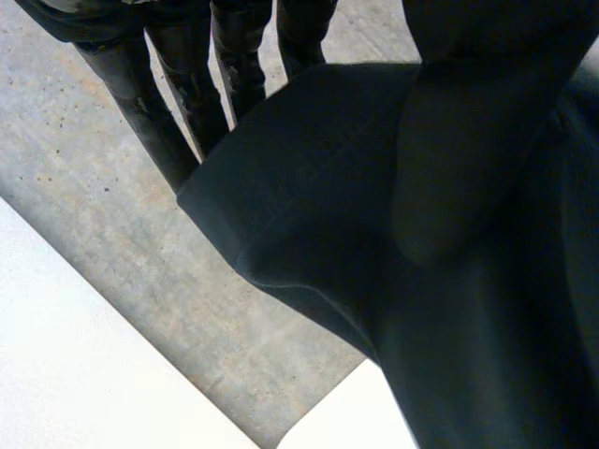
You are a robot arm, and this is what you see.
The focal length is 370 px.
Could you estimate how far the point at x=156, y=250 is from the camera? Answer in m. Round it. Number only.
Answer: 0.57
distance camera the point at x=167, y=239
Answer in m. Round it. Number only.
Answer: 0.56
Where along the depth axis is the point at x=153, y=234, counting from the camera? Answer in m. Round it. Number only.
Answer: 0.56
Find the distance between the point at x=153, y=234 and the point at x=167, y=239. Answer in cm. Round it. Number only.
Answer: 2
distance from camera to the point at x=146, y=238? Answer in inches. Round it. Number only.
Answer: 22
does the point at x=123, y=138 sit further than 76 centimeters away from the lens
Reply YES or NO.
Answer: NO
